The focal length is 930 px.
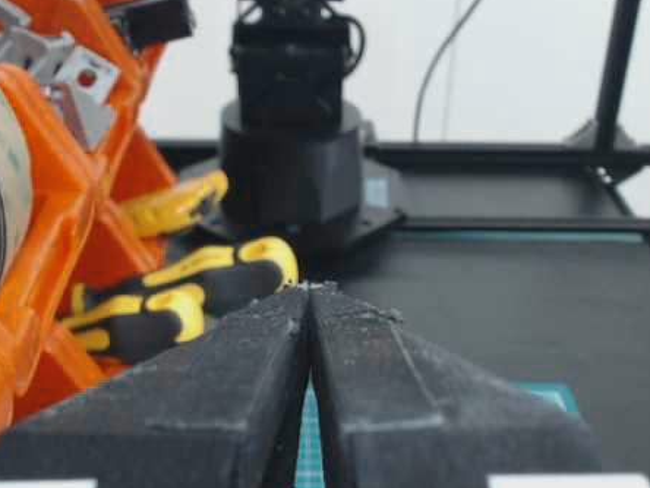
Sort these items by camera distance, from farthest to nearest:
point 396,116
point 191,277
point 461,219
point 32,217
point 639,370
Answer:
point 396,116, point 461,219, point 639,370, point 191,277, point 32,217

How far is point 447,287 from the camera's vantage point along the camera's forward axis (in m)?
0.748

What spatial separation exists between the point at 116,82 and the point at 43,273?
147 mm

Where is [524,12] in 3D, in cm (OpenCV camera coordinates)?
(44.5, -51.5, 208.5)

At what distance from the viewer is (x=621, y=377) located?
0.646 m

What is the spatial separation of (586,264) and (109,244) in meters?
0.473

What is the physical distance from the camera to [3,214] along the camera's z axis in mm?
245

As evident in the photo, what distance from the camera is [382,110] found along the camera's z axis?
2.153 metres

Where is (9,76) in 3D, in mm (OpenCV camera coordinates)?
(-103, -54, 305)

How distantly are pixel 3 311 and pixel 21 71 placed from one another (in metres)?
0.102

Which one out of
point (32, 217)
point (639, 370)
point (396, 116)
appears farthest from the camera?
point (396, 116)

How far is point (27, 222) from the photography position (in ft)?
0.885

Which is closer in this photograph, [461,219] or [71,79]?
[71,79]

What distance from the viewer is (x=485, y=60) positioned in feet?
6.954

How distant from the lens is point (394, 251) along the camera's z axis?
2.634 ft

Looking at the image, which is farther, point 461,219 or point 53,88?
point 461,219

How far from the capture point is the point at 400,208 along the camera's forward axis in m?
0.820

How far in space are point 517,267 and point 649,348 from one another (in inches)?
5.45

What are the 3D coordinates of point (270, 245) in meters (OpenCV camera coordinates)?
(-0.024, 0.001, 0.408)

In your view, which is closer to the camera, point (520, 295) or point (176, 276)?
point (176, 276)

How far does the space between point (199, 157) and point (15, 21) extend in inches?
23.32

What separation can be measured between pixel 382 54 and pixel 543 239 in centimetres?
133.2

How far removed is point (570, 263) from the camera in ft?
2.591
